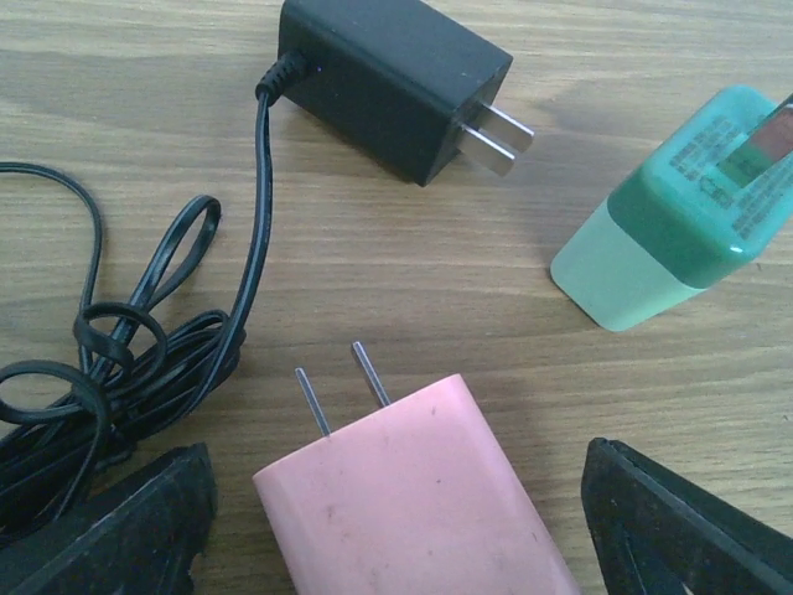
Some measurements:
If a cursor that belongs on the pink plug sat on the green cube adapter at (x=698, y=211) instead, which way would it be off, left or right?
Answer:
Right.
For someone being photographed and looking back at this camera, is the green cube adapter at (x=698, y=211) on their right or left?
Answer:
Left.
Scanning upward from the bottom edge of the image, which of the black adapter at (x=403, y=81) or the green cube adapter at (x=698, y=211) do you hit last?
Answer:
The black adapter.
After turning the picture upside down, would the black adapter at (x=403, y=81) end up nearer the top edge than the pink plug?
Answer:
No.
